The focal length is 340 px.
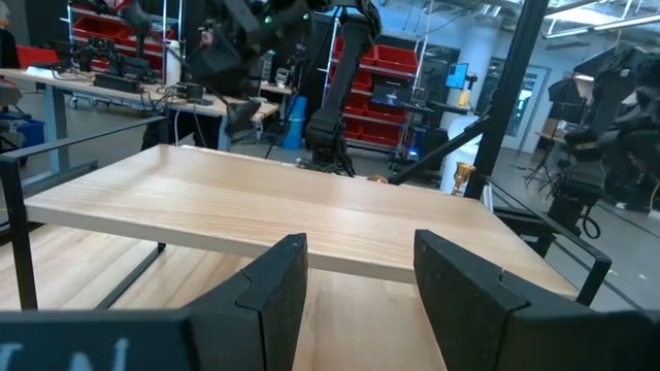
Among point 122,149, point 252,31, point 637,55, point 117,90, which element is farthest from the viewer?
point 122,149

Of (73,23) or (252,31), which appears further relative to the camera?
(73,23)

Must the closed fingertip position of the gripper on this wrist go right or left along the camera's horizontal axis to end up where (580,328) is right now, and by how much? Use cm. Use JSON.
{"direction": "right", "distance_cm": 2.3}

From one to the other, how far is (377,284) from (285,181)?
0.21 meters

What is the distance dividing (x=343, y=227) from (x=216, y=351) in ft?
0.81

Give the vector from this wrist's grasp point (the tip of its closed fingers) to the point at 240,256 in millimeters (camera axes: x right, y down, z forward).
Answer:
(-76, 29, 128)

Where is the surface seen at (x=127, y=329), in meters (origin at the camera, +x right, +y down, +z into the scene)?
(-0.021, 0.015, 0.034)

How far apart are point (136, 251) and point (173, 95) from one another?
186.6 centimetres

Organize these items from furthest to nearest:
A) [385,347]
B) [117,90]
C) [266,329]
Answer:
[117,90], [385,347], [266,329]

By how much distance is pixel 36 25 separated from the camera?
3.60 m

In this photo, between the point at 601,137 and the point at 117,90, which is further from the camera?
the point at 117,90

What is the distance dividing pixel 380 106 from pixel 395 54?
2.139ft

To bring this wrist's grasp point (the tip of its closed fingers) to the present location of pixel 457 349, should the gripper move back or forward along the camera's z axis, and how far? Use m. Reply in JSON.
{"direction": "back", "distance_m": 0.031}

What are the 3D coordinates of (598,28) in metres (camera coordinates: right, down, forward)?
(3.440, -2.074, 4.270)

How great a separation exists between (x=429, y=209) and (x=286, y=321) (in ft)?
1.03

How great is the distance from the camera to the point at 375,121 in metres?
4.21

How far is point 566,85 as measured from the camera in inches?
170.32

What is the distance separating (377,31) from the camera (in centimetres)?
74.7

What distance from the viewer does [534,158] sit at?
467.0 centimetres

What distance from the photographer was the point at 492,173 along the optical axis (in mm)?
757

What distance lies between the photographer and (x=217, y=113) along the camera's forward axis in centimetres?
192.7

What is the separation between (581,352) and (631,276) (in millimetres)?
3497

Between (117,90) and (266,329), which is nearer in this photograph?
(266,329)

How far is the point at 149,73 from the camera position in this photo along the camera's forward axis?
2160 mm

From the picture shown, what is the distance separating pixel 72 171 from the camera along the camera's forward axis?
2512 mm

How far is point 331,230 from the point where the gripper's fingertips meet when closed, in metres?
0.17

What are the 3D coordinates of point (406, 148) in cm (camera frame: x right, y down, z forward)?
(91.2, -48.8, 411.3)
